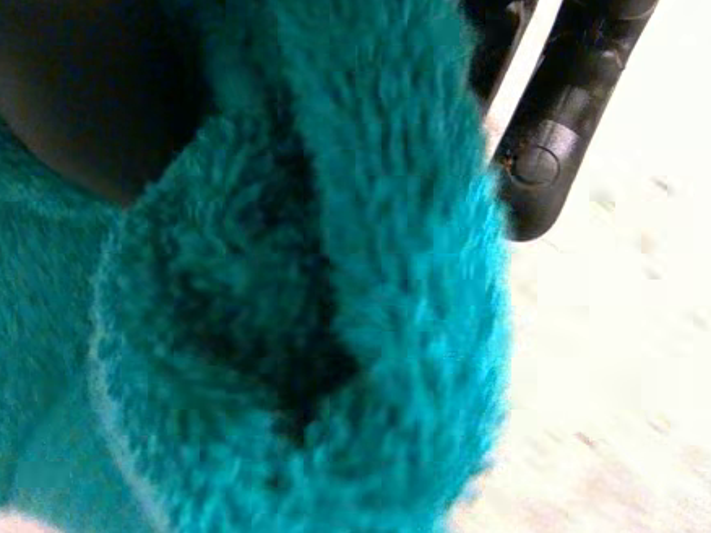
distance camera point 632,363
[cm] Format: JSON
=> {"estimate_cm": 51.9}
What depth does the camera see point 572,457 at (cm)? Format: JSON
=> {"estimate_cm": 50.3}
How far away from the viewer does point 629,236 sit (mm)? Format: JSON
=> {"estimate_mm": 533}
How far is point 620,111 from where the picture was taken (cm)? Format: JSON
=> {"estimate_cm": 54.8}
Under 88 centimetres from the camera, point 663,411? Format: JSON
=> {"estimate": true}
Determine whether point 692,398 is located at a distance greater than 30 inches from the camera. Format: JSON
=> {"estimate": false}
